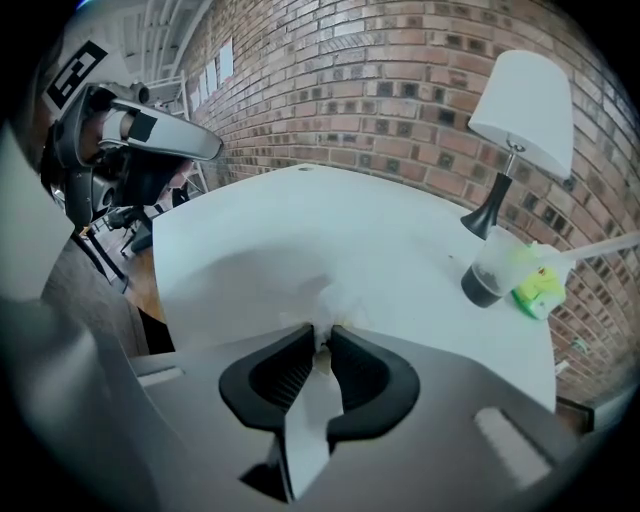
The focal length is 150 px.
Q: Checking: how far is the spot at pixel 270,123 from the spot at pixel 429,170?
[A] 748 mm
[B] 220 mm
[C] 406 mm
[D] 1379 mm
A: [A]
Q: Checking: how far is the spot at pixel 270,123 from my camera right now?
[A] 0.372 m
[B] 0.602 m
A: [B]
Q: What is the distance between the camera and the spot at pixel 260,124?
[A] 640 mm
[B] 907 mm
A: [A]
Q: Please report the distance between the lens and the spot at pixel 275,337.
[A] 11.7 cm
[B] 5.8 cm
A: [A]
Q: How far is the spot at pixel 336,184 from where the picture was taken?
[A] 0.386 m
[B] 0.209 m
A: [A]
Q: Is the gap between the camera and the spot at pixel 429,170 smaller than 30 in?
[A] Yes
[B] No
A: [A]
